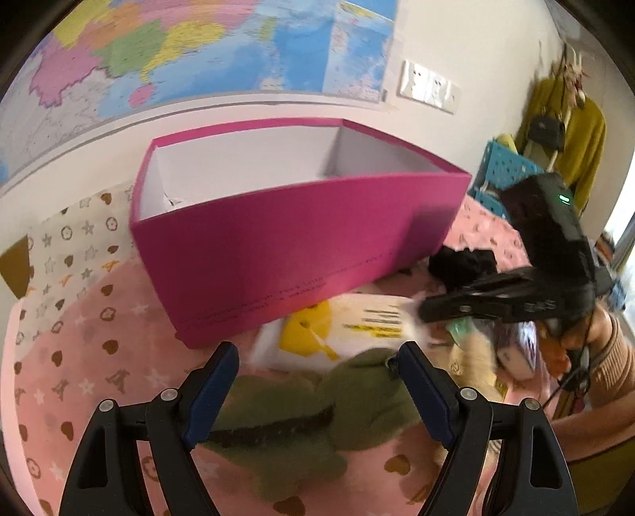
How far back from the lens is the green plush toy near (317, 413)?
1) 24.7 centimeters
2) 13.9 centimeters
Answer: 2)
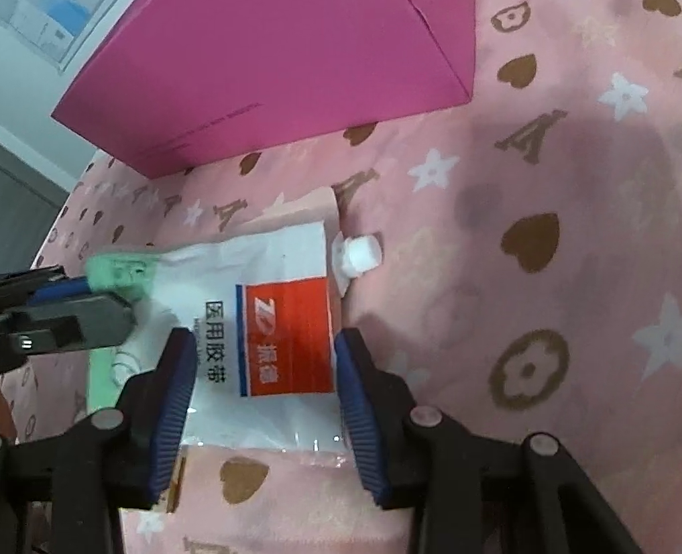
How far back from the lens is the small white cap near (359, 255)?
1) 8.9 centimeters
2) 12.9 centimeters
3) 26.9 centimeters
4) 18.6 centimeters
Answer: 2)
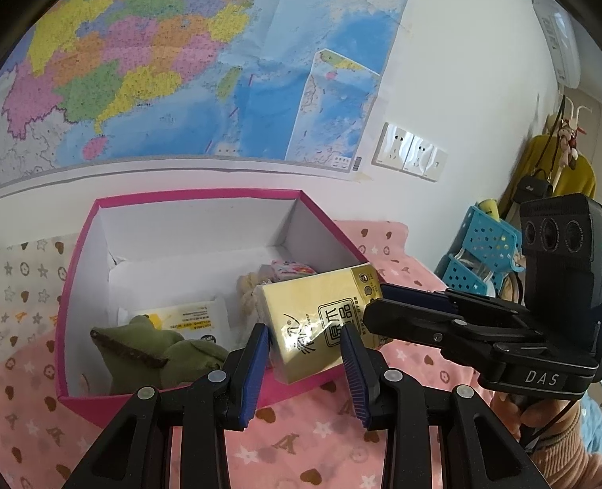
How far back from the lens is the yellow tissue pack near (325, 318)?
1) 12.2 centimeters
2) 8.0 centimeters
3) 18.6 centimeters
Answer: 1)
